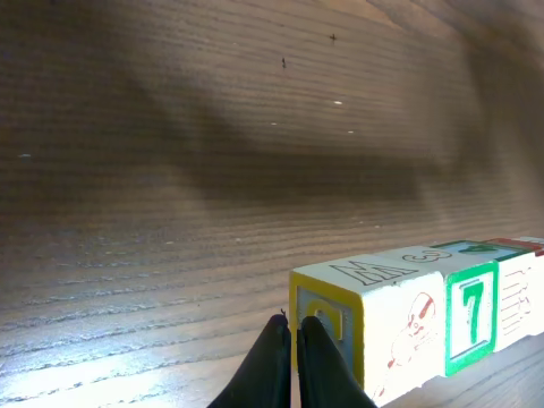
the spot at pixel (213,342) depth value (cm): 16
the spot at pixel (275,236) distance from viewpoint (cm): 18
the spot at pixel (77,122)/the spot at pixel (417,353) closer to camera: spot at pixel (417,353)
